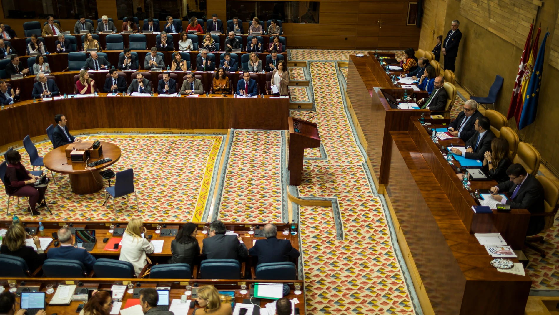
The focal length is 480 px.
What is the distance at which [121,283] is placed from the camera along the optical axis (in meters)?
5.07

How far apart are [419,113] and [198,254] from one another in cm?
413

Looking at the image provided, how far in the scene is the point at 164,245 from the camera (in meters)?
5.88

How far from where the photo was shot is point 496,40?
33.1 feet

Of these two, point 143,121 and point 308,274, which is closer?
point 308,274

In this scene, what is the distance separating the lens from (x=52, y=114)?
1008cm

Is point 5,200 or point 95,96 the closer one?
point 5,200

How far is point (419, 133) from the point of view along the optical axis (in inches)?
277

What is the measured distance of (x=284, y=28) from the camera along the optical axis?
15820 mm

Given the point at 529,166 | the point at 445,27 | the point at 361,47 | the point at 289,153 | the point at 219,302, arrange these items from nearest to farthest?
the point at 219,302 → the point at 529,166 → the point at 289,153 → the point at 445,27 → the point at 361,47

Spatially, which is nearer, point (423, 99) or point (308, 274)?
point (308, 274)

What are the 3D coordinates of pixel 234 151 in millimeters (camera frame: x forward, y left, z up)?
(9758, 916, 124)

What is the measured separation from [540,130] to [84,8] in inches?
547

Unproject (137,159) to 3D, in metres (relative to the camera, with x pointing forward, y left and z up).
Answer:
(9.52, 2.78, -0.04)

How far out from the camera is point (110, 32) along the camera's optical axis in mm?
13617

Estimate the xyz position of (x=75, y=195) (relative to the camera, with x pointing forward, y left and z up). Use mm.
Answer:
(8352, 3514, -655)

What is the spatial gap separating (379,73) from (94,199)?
5.93 m

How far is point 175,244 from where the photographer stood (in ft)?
17.7

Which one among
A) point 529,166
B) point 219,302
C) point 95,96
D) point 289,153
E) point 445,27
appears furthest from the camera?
point 445,27

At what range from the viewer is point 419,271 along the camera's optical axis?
598 centimetres

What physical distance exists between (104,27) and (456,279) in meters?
12.4

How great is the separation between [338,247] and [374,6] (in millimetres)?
10738

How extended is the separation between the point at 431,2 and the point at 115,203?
35.9ft
